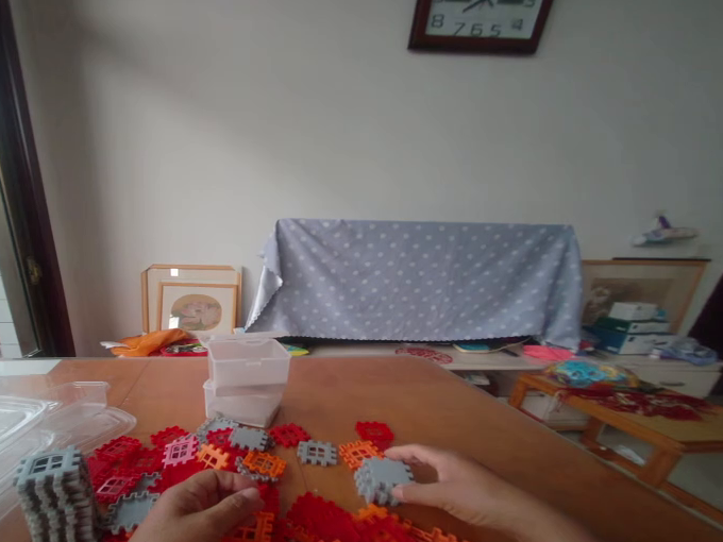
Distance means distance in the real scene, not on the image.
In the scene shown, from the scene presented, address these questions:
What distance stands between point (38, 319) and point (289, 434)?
1396 mm

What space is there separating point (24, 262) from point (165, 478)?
1.347 meters

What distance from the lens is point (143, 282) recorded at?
1.483 meters

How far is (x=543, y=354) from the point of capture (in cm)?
202.5

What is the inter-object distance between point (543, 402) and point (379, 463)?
74.68 inches

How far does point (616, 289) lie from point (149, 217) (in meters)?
2.595

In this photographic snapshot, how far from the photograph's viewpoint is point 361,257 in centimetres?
157.9

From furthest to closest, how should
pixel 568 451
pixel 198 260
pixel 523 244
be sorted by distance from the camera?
1. pixel 523 244
2. pixel 198 260
3. pixel 568 451

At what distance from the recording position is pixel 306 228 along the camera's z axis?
1.427 metres

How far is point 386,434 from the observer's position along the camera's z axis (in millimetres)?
534

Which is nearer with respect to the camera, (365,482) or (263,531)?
(263,531)

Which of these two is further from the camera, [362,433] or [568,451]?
[568,451]

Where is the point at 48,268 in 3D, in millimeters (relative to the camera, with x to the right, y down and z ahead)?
(-1281, -50, 1130)

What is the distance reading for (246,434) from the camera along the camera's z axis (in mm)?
433

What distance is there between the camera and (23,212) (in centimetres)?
102.6

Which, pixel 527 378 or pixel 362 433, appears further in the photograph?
pixel 527 378

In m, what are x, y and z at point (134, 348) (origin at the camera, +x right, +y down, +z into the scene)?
(-0.957, 0.423, 1.204)

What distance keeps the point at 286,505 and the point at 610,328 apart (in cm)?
229.4

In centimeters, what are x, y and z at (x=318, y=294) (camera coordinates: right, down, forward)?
(-19.3, 13.7, 151.9)

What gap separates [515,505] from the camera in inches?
12.28

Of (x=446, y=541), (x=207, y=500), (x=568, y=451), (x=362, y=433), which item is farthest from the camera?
(x=568, y=451)

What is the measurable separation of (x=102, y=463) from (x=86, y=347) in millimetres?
1556

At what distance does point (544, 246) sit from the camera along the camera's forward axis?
6.286ft
